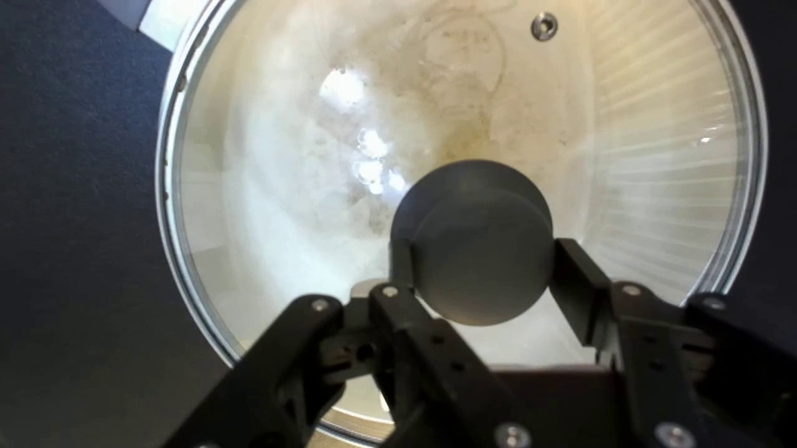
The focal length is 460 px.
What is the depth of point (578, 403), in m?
0.087
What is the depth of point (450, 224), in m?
0.155
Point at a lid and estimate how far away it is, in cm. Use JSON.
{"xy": [339, 94], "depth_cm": 25.3}
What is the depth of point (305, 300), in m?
0.117
